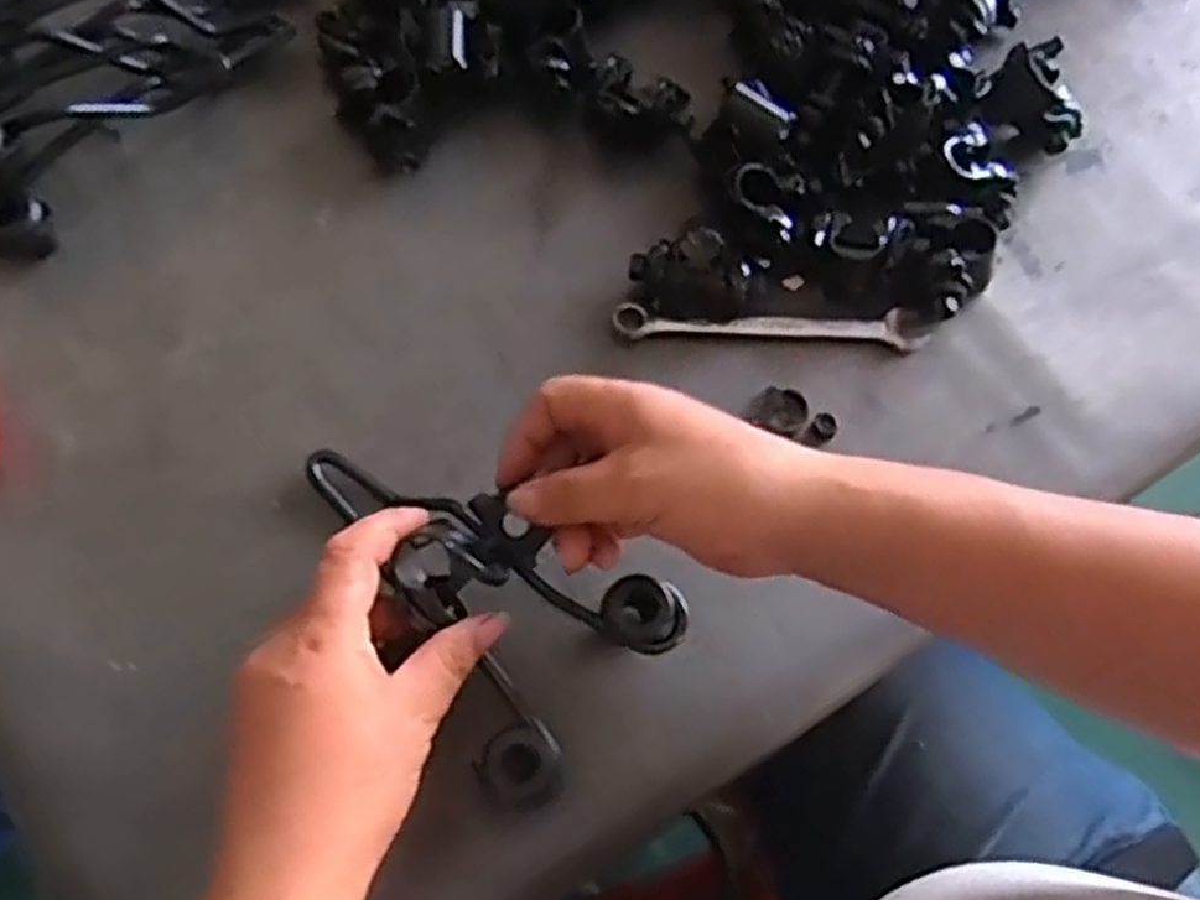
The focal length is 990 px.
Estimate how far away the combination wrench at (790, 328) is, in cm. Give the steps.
Edge pixels: (610, 321), (931, 334)
Physical size across the view ≈ 17.1 cm
Size in the image = √((931 - 610)² + (334 - 321)²) = 321 px
Distance from the camera = focal length × physical size / size in the image = 990 × 17.1 / 321 = 52.7 cm
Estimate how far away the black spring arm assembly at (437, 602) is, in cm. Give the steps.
Edge pixels: (309, 455), (549, 803)
Physical size across the view ≈ 19.2 cm
Size in the image = √((549 - 309)² + (803 - 455)²) = 423 px
Distance from the camera = focal length × physical size / size in the image = 990 × 19.2 / 423 = 44.9 cm
